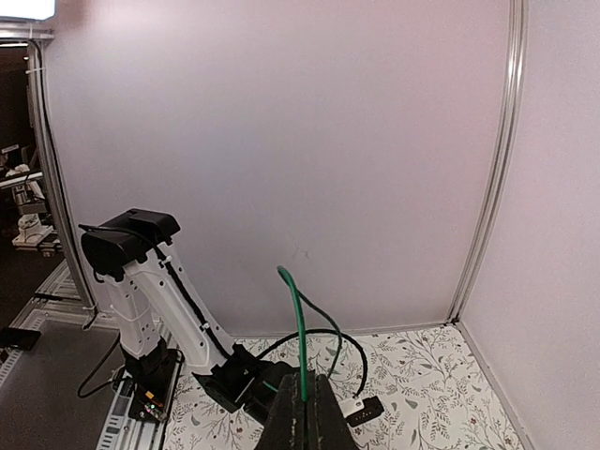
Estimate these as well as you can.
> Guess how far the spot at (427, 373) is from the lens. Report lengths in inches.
~25.1 in
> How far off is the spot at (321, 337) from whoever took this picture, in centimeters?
~75.5 cm
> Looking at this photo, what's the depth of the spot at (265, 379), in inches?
~13.9 in
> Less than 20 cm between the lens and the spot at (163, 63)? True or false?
False
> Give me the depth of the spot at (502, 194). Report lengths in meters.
~0.640 m
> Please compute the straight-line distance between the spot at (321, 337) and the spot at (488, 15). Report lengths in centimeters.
~84.1 cm
